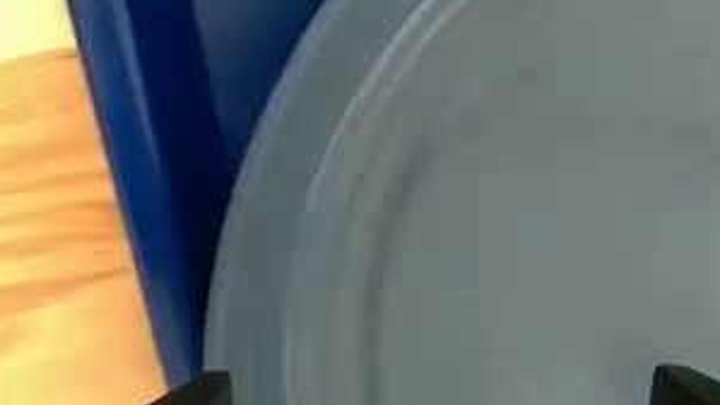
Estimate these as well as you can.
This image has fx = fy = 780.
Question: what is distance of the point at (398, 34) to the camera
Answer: I'd say 15.6 centimetres.

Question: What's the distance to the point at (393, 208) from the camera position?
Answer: Looks like 16.8 centimetres.

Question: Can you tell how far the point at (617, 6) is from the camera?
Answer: 16.9 centimetres.

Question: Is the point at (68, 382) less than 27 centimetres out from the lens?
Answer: yes

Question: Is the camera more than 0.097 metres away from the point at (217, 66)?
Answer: yes

